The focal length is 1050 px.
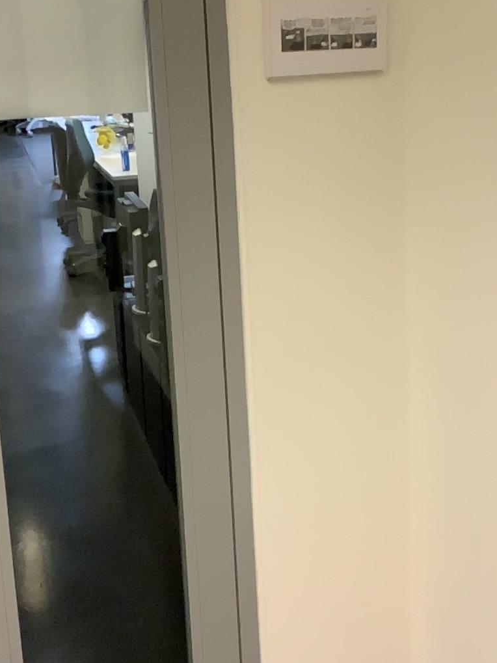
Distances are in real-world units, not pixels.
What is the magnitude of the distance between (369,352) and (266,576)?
468 mm

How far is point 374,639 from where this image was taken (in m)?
2.08

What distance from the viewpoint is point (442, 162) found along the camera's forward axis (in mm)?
1705

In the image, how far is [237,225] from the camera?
179 centimetres

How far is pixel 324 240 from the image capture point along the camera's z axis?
1835mm

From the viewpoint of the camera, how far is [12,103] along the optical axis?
1689 millimetres

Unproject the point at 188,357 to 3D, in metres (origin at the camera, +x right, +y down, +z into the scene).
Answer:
(-0.11, 0.04, 1.85)

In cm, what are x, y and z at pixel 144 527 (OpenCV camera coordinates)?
(-34, 64, 347)

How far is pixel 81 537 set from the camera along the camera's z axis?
3367 millimetres

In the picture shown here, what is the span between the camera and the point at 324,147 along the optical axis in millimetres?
1789

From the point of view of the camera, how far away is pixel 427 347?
6.17ft

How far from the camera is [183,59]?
5.64ft

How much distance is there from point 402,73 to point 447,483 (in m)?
0.72

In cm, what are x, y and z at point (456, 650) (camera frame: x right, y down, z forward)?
(37, 57, 192)
